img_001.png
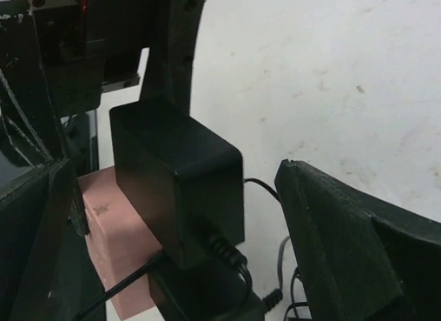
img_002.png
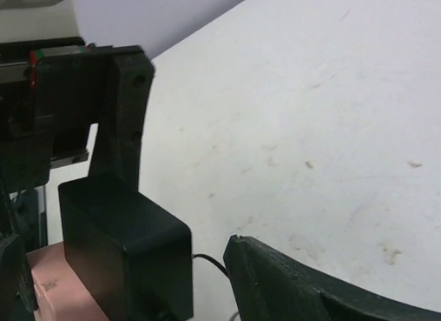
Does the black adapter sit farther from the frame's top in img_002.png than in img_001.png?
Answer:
yes
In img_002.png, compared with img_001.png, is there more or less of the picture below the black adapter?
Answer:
less
